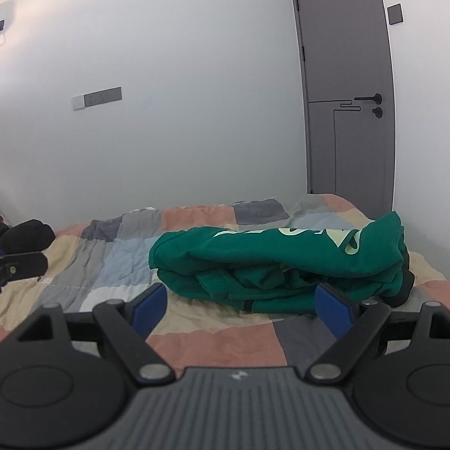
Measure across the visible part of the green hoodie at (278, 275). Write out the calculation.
Physical span ≈ 13.4 cm
Edge pixels: (275, 228), (282, 313)
Span in pixels = sqrt((282 - 275)^2 + (313 - 228)^2) = 85 px
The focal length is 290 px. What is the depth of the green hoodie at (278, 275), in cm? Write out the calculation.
Depth = focal length * physical span / span in pixels = 290 * 13.4 / 85 = 45.7 cm
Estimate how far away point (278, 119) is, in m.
1.899
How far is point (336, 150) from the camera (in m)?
1.622
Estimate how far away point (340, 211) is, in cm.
82.9
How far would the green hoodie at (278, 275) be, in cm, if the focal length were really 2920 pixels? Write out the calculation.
Depth = focal length * physical span / span in pixels = 2920 * 13.4 / 85 = 460.3 cm
